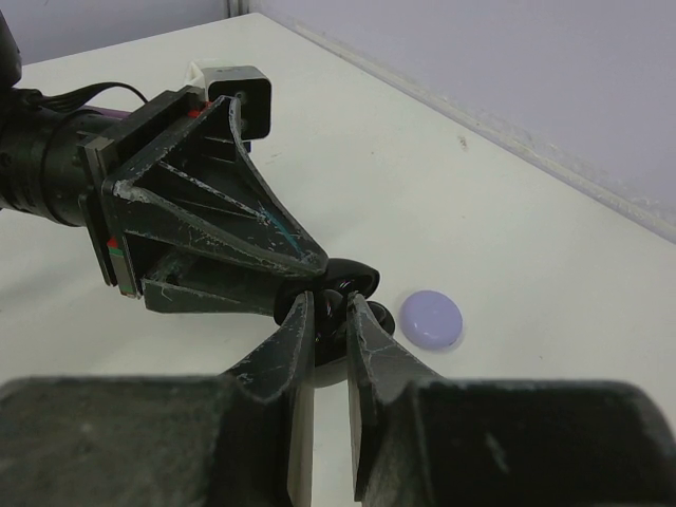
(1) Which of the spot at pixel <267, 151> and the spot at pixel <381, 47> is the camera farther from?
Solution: The spot at pixel <381, 47>
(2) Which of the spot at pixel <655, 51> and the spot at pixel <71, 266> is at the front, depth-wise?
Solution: The spot at pixel <71, 266>
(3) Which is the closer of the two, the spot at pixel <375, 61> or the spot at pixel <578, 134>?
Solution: The spot at pixel <578, 134>
